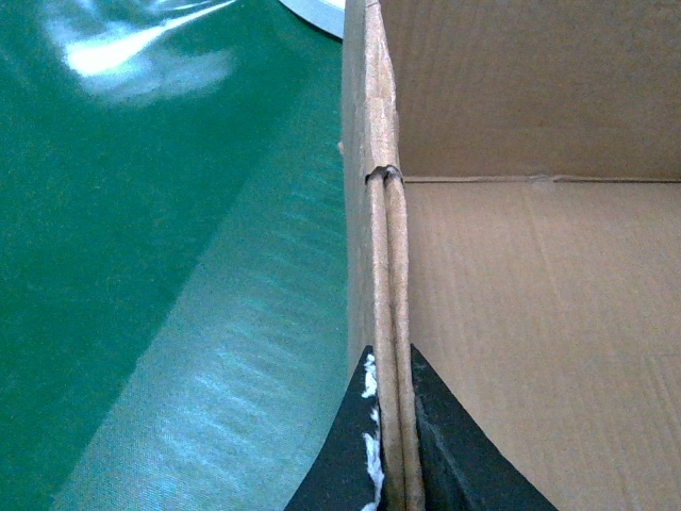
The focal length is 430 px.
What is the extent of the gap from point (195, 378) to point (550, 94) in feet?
0.933

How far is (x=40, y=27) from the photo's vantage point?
1.445ft

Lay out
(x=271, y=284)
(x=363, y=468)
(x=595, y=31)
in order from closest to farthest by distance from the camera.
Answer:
(x=363, y=468), (x=595, y=31), (x=271, y=284)

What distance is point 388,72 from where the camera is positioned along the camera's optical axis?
11.5cm

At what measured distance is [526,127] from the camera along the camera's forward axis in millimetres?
289

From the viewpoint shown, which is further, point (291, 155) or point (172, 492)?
point (291, 155)

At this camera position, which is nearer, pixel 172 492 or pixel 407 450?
pixel 407 450

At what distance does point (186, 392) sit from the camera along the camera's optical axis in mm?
264

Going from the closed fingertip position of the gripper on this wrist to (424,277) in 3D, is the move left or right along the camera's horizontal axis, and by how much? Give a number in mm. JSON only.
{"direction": "right", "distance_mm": 41}

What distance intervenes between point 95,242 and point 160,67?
0.674ft

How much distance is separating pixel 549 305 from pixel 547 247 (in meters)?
0.046

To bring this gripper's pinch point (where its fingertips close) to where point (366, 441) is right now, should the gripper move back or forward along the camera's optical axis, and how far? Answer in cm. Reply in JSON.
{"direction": "back", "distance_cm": 3.2}

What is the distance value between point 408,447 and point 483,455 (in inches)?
0.63

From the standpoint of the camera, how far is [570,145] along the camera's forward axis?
12.06 inches

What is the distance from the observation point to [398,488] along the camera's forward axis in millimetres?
68

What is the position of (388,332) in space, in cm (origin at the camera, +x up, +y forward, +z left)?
(-1.3, 8.3, -0.7)

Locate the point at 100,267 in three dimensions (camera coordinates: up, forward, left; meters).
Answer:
(-0.003, 0.304, 0.179)

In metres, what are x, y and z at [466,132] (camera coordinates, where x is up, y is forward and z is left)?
(0.090, 0.292, -0.079)

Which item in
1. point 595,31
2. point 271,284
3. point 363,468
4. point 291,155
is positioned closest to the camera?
point 363,468

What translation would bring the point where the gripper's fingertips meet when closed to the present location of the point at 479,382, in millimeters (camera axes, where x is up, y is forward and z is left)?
(-49, 157, -69)

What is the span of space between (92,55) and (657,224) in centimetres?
53.1

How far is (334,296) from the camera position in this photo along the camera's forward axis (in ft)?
0.996

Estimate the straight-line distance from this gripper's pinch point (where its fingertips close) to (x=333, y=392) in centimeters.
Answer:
18.0

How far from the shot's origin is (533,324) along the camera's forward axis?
276mm

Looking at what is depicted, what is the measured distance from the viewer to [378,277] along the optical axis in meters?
0.087

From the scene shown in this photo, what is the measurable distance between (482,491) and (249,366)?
23.1 centimetres

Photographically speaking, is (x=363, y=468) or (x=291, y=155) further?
(x=291, y=155)
